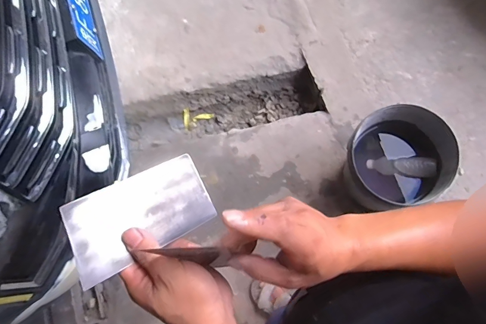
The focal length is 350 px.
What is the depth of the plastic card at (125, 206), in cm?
33.6
